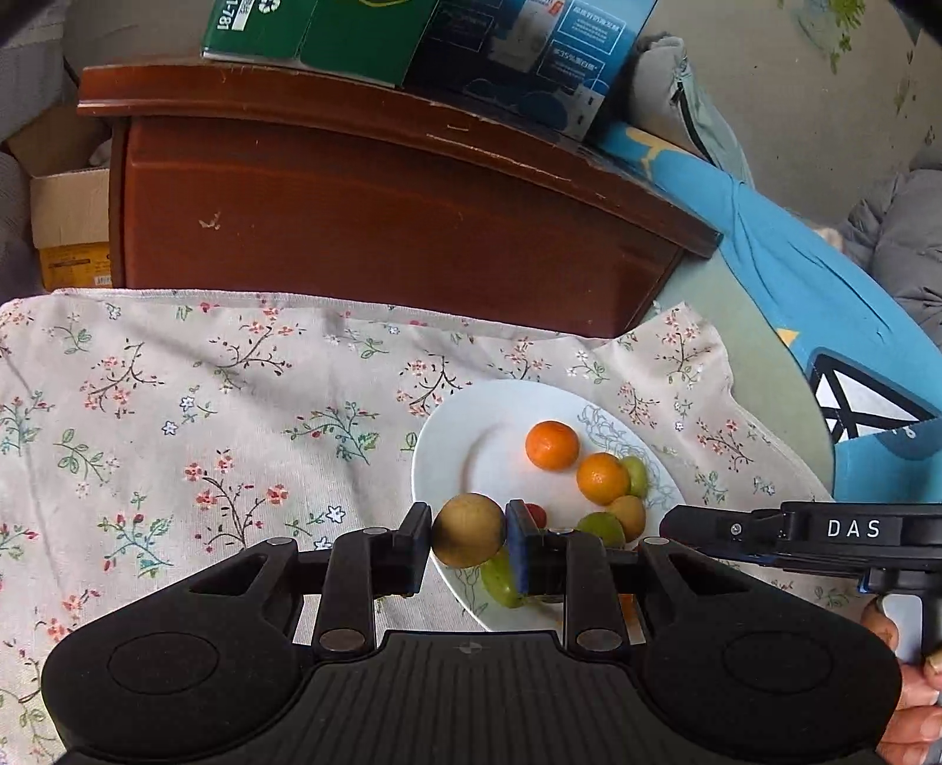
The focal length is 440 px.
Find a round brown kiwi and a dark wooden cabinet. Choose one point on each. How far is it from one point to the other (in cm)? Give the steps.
Round brown kiwi: at (469, 531), depth ~ 14.4 cm
Dark wooden cabinet: at (377, 229), depth ~ 25.9 cm
Offset across the image ~ 16.5 cm
Depth offset = 25.9 - 14.4 = 11.5 cm
Distance = sqrt(offset across the image**2 + depth offset**2) = sqrt(16.5**2 + 11.5**2) = 20.1 cm
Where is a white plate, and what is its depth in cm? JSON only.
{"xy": [471, 435], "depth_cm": 26.4}
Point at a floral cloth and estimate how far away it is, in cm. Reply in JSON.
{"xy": [176, 412], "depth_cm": 19.9}
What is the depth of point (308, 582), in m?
0.092
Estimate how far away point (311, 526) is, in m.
0.191
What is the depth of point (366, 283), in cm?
29.0
